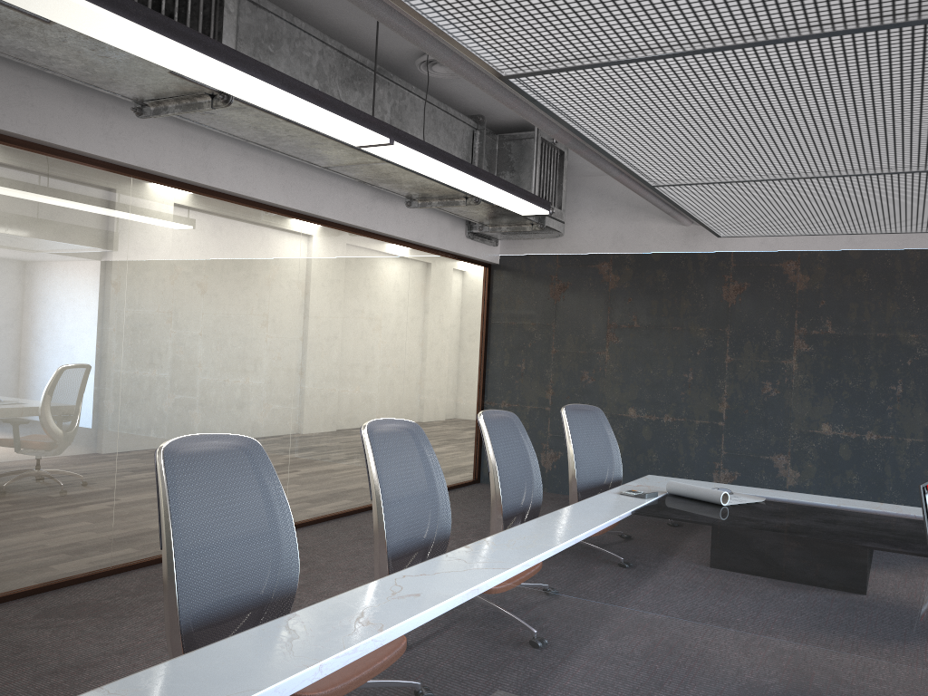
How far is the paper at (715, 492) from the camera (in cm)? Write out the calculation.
Endpoints: (667, 481), (763, 502)
Real span ≈ 51.6 cm
Span in the image = √((763 − 667)² + (502 − 481)²) = 98 px
Focal length ≈ 800 px
Depth = focal length × real span ÷ span in the image = 800 × 51.6 ÷ 98 = 421.2 cm
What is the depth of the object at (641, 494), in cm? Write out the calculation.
Endpoints: (620, 492), (658, 496)
Real span ≈ 19.7 cm
Span in the image = √((658 − 620)² + (496 − 492)²) = 38 px
Depth = focal length × real span ÷ span in the image = 800 × 19.7 ÷ 38 = 414.7 cm
